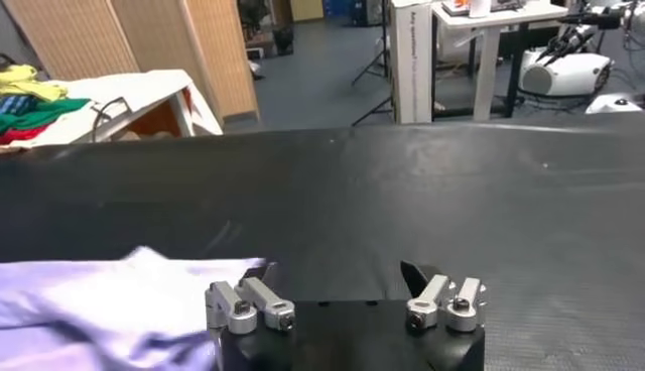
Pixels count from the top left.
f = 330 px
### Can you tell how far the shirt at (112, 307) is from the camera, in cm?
30.0 cm.

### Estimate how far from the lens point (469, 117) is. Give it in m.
2.224 m.

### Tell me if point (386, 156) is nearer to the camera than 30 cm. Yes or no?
No.

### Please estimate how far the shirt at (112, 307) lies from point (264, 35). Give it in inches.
198.6 in.

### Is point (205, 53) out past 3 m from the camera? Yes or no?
No.

